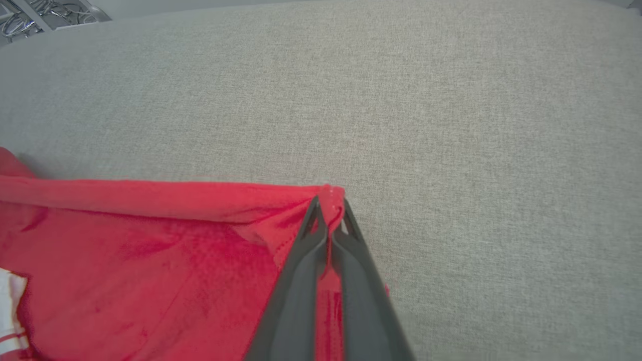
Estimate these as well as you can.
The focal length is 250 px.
<question>Is it the surface at 163,225 or the surface at 73,35 that's closer to the camera?</question>
<answer>The surface at 163,225 is closer.</answer>
<question>For the surface at 286,128 and the surface at 419,342, which is farther from the camera?</question>
<answer>I'd go with the surface at 286,128.</answer>
<question>If you measured straight from the surface at 163,225 to the surface at 286,128 with a ruler, what would you get?</question>
<answer>It comes to 128 millimeters.</answer>
<question>The surface at 75,249 nearer to the lens than the surface at 249,288? Write 1 for yes and 0 for no.</question>
<answer>0</answer>
<question>Estimate how far from the lens the surface at 152,34 is.</question>
<answer>About 311 millimeters from the camera.</answer>
